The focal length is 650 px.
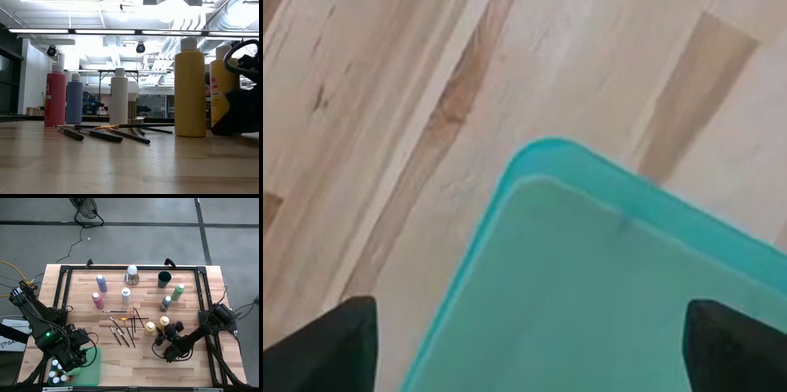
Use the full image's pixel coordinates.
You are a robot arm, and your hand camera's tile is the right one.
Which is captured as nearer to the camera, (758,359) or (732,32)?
(758,359)

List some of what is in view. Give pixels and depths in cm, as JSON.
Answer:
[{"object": "bin", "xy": [704, 235], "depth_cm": 32.0}]

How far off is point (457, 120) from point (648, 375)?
0.154 meters

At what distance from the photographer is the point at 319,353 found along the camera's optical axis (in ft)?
0.260

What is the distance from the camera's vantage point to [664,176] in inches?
12.60

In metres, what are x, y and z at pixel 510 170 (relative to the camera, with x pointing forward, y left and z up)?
(0.310, 0.007, 0.012)

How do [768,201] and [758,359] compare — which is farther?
[768,201]

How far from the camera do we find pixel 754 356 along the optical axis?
83 mm

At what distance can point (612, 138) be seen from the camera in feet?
1.042

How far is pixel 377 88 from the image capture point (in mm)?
305

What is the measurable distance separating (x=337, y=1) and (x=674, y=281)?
0.211 meters

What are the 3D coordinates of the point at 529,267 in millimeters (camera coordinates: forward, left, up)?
(311, -1, -35)

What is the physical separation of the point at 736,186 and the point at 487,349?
14.5 centimetres

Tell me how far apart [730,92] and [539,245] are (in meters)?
0.119

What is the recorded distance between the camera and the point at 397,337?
30.4 centimetres

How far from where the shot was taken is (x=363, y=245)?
0.303 m

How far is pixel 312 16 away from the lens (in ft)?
0.991

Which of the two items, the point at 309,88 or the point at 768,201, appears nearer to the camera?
the point at 309,88
